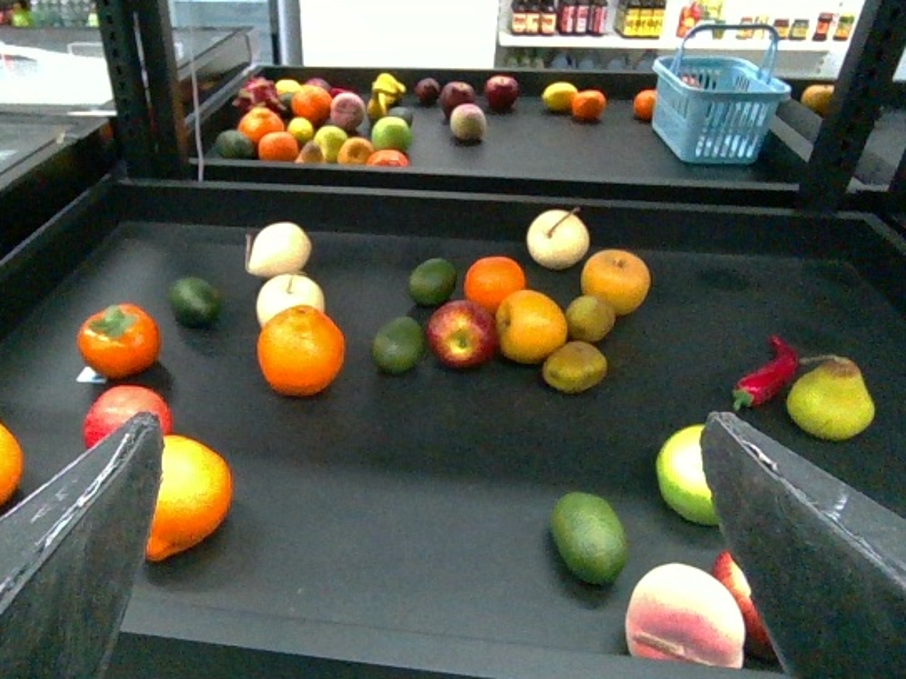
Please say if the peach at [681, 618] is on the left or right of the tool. Easy: right.
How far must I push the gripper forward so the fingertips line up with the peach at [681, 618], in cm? Looks like 19.3 cm.
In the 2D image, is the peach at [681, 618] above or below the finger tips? The peach at [681, 618] appears below the finger tips in the 2D image.
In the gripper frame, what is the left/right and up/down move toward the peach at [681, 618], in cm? You'd move 19.6 cm right and 33.8 cm down.
